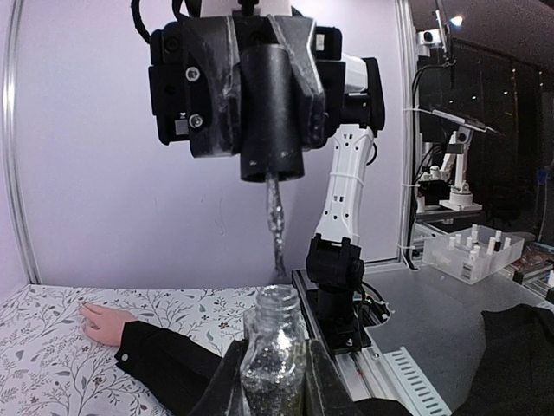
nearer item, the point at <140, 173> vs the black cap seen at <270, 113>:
the black cap seen at <270, 113>
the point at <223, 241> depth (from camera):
0.673 m
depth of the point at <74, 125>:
0.578 m
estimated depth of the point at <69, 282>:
0.655 m
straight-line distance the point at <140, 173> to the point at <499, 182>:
4.258 m
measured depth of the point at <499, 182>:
3.213 m
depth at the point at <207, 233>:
0.665 m
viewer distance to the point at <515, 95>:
3.012 m
